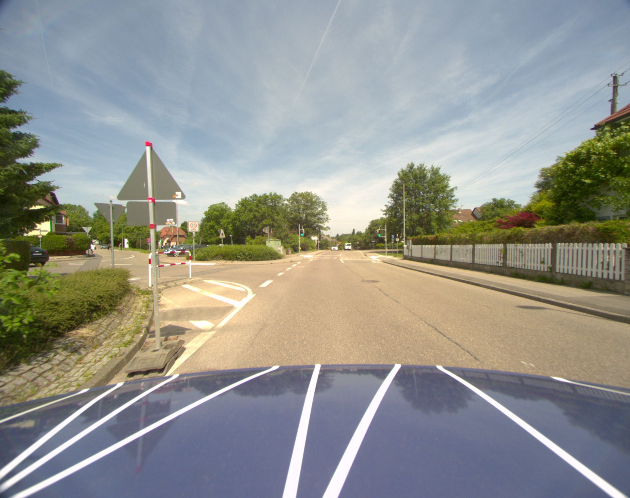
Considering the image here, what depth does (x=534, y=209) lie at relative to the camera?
16.2 m

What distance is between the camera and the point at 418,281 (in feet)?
35.5

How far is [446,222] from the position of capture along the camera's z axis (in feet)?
120

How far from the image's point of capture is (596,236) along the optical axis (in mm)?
7001

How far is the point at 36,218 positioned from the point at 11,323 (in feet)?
28.7

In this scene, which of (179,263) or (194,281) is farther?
(179,263)

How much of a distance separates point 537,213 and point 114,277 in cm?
2222

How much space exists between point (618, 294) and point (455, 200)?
3580cm

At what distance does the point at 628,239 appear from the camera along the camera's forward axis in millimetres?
6573

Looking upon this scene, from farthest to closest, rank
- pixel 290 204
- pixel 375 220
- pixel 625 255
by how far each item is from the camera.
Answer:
1. pixel 375 220
2. pixel 290 204
3. pixel 625 255

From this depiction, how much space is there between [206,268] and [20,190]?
33.3 feet

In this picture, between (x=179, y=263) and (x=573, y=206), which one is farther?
(x=179, y=263)

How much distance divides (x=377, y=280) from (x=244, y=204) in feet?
205

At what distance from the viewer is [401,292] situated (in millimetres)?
8367

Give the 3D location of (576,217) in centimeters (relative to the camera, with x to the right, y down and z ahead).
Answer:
(1221, -149, 1088)

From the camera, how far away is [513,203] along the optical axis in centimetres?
5097

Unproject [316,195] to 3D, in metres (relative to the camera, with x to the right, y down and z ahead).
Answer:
(0.38, -14.03, 61.41)

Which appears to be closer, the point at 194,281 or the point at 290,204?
the point at 194,281

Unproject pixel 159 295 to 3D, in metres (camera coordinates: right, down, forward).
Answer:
(-5.37, 1.60, 8.26)

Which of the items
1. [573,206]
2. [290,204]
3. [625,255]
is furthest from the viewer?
[290,204]

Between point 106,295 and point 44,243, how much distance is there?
28.7 meters

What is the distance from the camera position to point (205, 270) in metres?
15.9

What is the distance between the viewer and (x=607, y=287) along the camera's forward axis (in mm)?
6569
